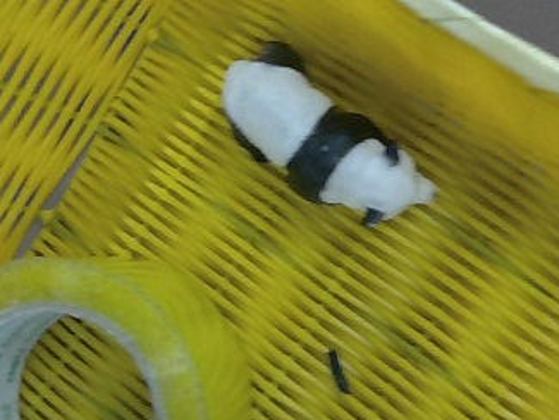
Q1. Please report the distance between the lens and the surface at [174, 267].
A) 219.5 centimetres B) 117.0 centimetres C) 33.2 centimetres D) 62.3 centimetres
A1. C

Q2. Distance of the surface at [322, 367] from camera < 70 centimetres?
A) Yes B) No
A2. A

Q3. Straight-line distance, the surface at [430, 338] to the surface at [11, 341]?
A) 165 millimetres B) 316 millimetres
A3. A

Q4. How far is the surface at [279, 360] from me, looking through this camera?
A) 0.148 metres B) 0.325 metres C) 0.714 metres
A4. B

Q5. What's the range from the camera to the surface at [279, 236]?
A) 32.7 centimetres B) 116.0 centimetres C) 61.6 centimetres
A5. A

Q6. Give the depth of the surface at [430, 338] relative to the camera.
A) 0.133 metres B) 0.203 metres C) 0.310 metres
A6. C

